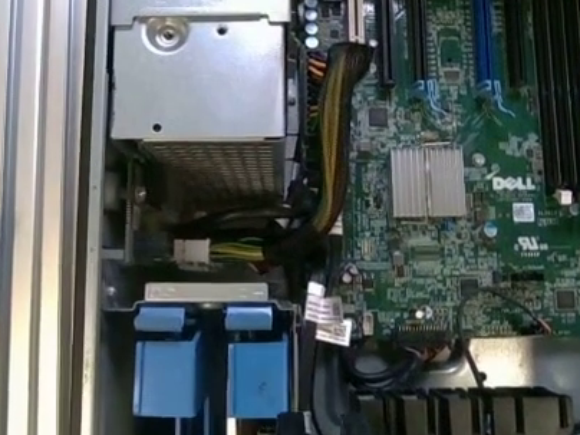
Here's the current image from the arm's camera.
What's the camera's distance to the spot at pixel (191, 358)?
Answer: ~19.9cm.
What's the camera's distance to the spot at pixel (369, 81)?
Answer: ~35.5cm.
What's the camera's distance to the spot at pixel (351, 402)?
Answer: ~27.9cm.
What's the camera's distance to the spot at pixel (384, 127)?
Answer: ~35.1cm.
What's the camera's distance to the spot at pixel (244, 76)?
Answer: ~20.3cm.
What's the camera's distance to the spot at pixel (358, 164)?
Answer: ~34.8cm.
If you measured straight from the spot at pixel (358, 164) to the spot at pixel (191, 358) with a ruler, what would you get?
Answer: ~18.7cm.
